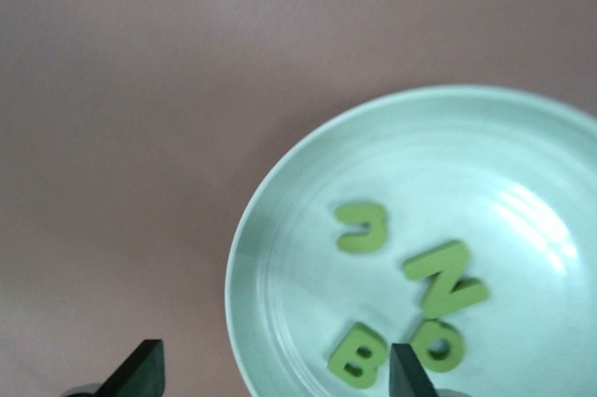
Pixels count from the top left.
- How far sideways must you move the gripper to be aligned with the mint green plate at (510, 172), in centimeters?
- 10.0 centimetres right
- Along the approach direction, how far is the mint green plate at (510, 172) past the fingertips, in centimeters?
- 0.9 centimetres
- Looking at the wrist camera feed, what's the up/down separation between the mint green plate at (510, 172) and the gripper's pointing line, in centimeters?
- 8.0 centimetres up
